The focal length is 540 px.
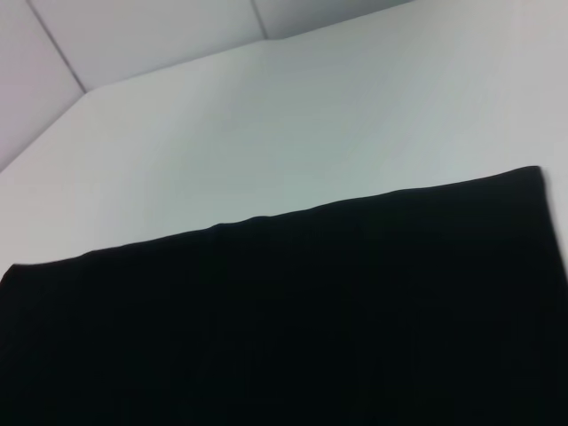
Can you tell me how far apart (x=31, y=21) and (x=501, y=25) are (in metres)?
0.795

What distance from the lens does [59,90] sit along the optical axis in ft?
3.335

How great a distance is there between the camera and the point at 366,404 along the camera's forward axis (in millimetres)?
298

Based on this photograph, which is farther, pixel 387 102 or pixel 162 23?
pixel 162 23

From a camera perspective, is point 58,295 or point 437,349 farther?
point 58,295

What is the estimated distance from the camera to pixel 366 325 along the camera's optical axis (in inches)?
13.29

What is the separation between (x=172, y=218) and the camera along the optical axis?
55.4 cm

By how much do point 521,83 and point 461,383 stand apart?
0.324m

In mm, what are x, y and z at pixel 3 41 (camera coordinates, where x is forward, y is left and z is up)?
(914, 483, 292)

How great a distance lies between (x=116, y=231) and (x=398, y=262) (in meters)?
0.335

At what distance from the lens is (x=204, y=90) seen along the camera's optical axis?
844 mm

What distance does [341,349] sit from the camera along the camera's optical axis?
0.331m

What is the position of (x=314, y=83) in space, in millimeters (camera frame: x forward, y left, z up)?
(693, -32, 168)

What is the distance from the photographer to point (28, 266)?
1.905 feet

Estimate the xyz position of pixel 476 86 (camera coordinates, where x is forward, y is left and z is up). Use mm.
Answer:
(528, -182, 125)

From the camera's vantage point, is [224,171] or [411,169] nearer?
[411,169]

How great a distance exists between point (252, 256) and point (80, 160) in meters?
0.475

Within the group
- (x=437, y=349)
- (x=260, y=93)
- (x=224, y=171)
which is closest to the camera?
(x=437, y=349)

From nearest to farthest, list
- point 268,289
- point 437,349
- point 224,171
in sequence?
point 437,349 < point 268,289 < point 224,171

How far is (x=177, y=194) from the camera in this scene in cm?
59.3

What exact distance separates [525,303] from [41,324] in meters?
0.398

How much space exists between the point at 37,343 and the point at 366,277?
0.952ft

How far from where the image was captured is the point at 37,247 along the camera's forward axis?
2.042 ft
